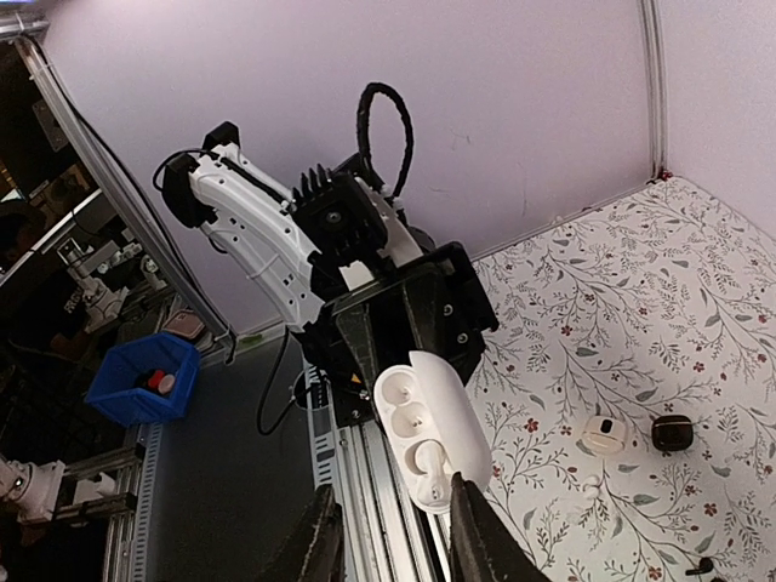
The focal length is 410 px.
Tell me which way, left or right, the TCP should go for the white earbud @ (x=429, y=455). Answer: Right.
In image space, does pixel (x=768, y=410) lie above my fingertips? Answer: Yes.
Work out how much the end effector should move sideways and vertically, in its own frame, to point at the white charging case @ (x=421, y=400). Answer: Right 12 millimeters; down 26 millimeters.
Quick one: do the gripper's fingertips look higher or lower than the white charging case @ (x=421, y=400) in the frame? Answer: Lower.
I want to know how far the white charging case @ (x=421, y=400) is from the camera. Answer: 166 millimeters.
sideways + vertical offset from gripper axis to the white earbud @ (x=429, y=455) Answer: Right 15 millimeters; down 36 millimeters.
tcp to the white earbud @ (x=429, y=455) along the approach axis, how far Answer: 47 millimeters.
